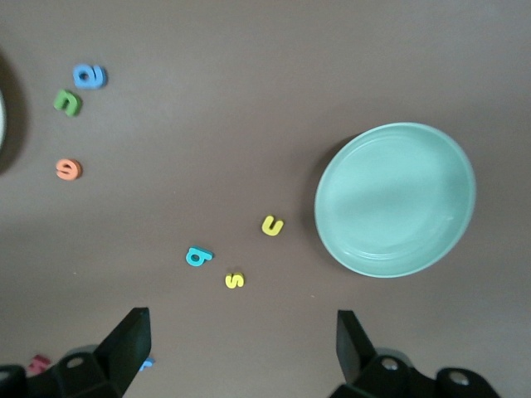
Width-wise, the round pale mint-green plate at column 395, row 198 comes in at 199 mm.
